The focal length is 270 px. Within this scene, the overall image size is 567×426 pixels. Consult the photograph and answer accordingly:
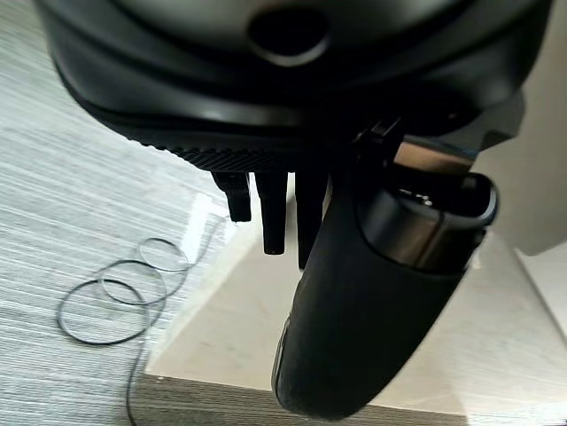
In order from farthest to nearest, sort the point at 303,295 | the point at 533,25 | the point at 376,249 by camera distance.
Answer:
the point at 303,295, the point at 376,249, the point at 533,25

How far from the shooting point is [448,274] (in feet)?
0.207

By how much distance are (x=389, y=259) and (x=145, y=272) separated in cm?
73.5

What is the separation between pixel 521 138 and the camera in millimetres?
136

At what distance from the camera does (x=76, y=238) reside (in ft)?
2.068

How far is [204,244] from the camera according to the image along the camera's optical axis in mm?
798

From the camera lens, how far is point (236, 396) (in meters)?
0.614

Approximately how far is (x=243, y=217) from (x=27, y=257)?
0.685 meters

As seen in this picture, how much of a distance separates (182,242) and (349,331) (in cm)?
76.8

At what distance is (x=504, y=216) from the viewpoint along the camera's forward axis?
0.557 feet

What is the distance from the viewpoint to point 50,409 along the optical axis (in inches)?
17.79

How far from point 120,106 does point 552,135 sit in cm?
18.3

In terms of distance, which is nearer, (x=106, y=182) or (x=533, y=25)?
(x=533, y=25)

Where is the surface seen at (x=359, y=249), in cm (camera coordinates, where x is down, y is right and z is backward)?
(0.7, 1.6, -6.9)

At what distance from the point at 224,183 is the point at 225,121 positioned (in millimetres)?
62

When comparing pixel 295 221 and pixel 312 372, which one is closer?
pixel 312 372

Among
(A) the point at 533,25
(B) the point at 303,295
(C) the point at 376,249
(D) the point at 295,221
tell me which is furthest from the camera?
(D) the point at 295,221

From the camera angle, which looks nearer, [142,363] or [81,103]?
[81,103]

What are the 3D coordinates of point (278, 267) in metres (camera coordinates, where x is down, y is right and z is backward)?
(0.035, -0.014, -0.213)

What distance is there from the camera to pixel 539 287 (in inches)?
8.26

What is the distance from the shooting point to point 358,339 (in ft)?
0.252

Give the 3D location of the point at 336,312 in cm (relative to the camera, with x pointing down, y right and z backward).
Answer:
(2.5, 1.1, -7.6)

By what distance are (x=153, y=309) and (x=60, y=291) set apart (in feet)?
0.598
